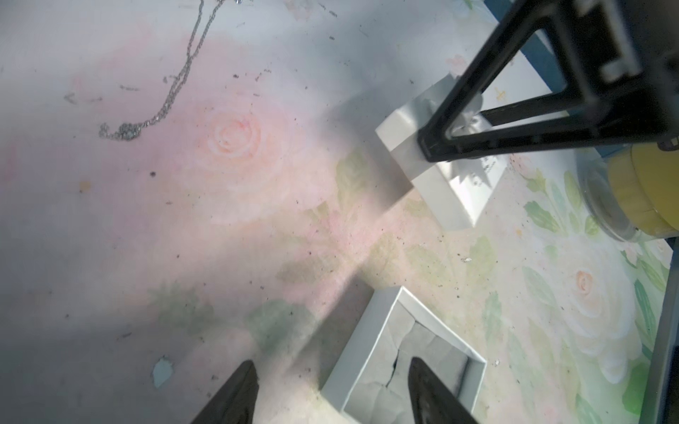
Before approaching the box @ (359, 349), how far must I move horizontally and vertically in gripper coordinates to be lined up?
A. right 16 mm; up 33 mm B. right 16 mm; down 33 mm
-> B
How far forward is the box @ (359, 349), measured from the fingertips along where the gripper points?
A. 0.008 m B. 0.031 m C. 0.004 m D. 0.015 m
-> B
